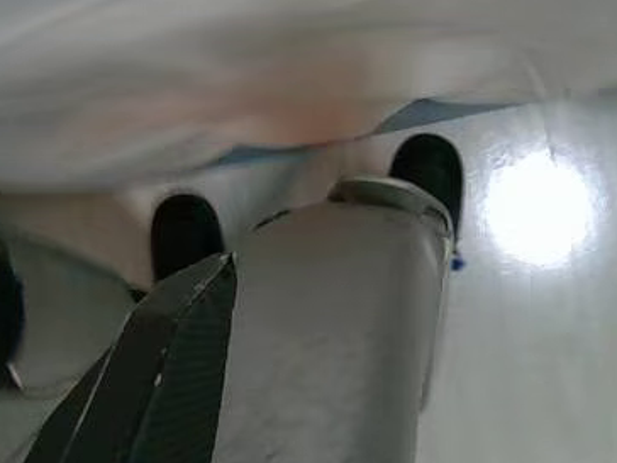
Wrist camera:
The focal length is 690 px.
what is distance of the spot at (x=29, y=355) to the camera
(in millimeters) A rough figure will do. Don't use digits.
Three hundred eighty-three millimetres.
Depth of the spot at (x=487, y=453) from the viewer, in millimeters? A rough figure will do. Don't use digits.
Six hundred forty-five millimetres.
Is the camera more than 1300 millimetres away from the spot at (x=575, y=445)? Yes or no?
No.
